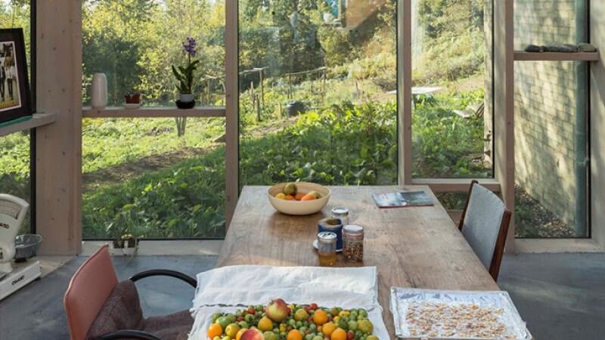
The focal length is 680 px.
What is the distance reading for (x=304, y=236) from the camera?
264 cm

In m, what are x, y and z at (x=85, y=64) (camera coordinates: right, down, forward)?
(-1.54, -0.75, 4.79)

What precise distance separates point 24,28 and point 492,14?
3.25 meters

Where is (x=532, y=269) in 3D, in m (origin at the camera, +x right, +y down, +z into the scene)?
(1.49, 0.64, 4.38)

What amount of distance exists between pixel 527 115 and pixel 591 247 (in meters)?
1.03

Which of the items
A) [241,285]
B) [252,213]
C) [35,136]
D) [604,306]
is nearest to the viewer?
[241,285]

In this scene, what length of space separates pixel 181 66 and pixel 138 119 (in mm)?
519

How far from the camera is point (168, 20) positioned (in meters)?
4.83

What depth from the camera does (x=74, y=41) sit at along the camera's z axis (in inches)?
181

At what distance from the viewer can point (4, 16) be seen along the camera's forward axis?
4363mm

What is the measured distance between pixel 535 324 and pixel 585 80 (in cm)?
216

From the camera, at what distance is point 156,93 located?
16.0ft

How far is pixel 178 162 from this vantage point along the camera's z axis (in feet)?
16.3

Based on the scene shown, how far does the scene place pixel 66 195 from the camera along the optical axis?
15.4 ft

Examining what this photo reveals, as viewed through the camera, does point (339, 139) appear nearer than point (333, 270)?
No

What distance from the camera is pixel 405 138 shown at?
4.77 meters

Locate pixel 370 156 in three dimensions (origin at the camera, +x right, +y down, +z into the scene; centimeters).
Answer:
(50, -10, 499)

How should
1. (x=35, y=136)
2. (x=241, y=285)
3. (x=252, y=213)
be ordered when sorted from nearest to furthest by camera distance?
(x=241, y=285) < (x=252, y=213) < (x=35, y=136)

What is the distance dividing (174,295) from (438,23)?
2654 mm

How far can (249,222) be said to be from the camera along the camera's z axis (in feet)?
9.45

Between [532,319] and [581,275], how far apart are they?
0.86 meters

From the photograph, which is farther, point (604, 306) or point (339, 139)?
point (339, 139)

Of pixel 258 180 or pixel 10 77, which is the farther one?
pixel 258 180
